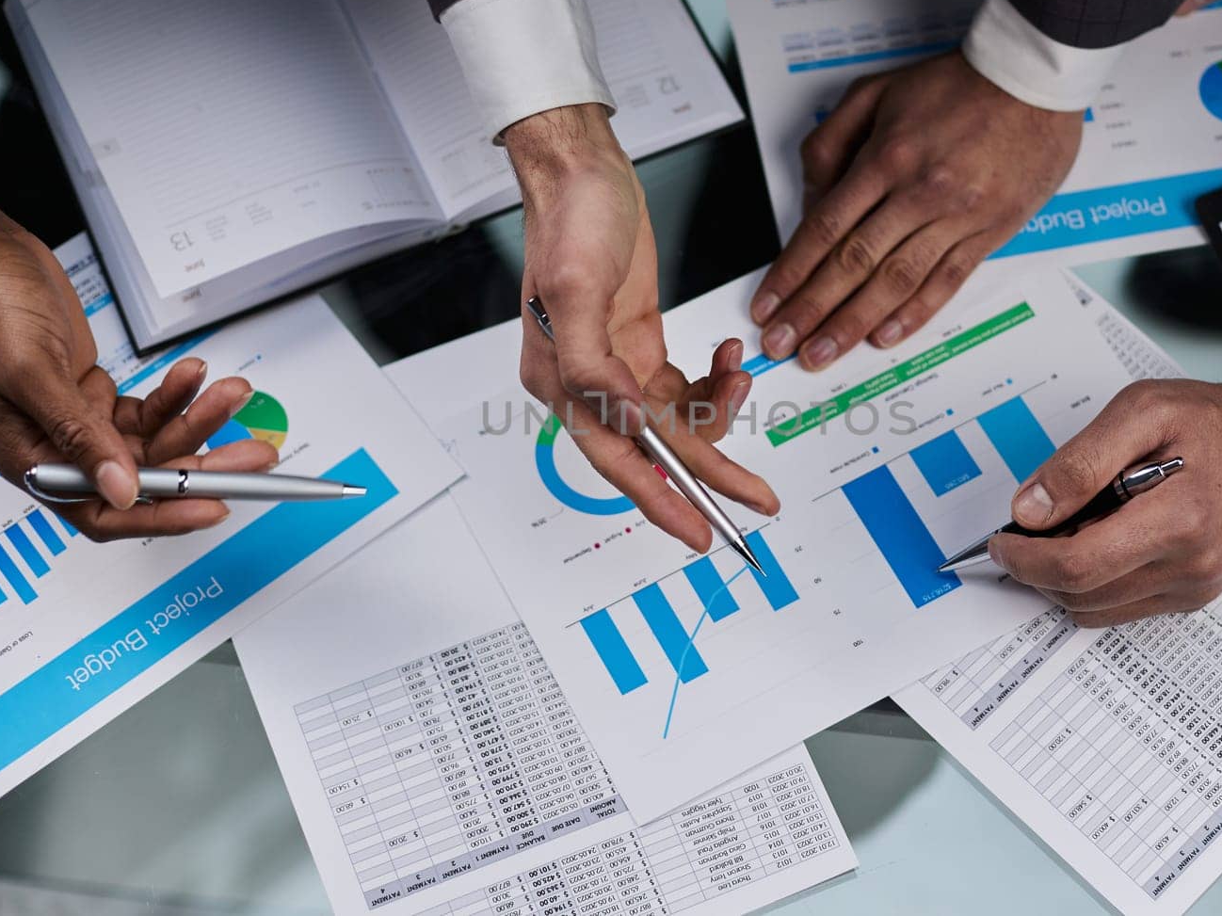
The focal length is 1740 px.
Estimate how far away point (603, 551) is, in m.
0.77
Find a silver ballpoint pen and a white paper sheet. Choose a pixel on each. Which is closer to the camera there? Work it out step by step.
Silver ballpoint pen: pixel (191, 484), depth ≈ 68.9 cm
White paper sheet: pixel (815, 546), depth ≈ 77.0 cm
Compare the depths: 68.9 < 77.0
Answer: silver ballpoint pen
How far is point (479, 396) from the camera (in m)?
0.80
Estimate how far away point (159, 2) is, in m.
0.82
